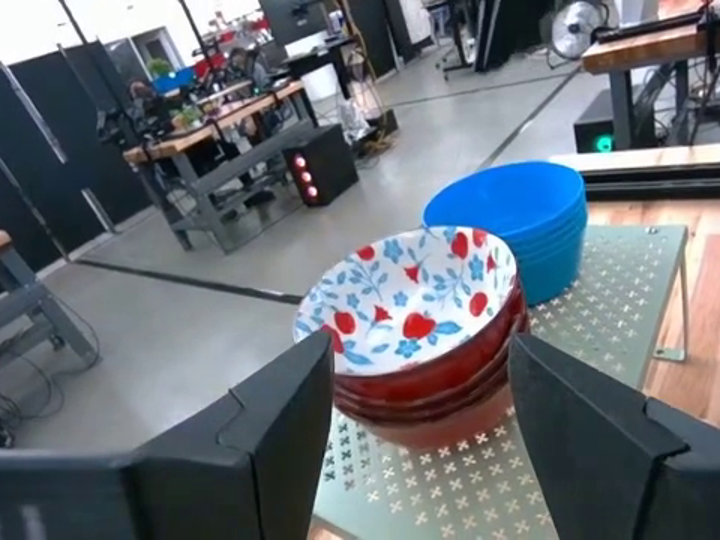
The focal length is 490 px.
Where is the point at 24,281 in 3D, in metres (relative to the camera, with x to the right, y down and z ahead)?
(-1.811, 0.062, 2.706)

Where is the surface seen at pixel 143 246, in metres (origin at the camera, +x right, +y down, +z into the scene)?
(-2.016, -0.216, 4.635)

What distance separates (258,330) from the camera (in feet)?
8.216

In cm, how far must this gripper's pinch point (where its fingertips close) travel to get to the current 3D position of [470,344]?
10.0

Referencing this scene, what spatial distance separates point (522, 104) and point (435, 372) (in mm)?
4593

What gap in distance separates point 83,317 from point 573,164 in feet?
12.085

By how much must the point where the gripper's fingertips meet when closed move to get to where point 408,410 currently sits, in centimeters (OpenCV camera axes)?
(0.6, 4.3, 10.8)

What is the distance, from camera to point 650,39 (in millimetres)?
1569

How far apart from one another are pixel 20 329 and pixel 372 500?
366.1 cm

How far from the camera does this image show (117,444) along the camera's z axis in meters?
2.101

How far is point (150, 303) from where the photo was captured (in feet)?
11.061

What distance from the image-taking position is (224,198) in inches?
160.31

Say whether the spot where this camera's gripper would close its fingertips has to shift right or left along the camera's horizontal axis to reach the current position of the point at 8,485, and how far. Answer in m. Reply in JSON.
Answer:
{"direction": "left", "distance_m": 0.041}

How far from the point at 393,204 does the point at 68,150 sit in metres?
3.066

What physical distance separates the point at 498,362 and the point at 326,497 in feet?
0.438

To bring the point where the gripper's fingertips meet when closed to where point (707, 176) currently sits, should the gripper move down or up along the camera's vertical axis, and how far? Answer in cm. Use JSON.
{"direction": "up", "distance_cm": 15.3}

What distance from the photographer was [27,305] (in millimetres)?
2698

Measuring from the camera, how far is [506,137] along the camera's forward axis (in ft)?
12.087

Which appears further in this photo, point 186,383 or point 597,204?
point 186,383

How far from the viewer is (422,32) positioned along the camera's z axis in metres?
6.160

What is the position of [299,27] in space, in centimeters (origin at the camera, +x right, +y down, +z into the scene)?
(-59.4, -239.9, 484.8)

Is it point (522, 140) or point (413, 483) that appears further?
point (522, 140)

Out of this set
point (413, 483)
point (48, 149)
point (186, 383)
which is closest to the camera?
point (413, 483)

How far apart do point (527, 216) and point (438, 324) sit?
0.175 metres

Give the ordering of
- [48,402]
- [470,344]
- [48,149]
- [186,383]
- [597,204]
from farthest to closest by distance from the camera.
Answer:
[48,149]
[48,402]
[186,383]
[597,204]
[470,344]

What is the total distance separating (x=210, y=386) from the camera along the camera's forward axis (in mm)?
2225
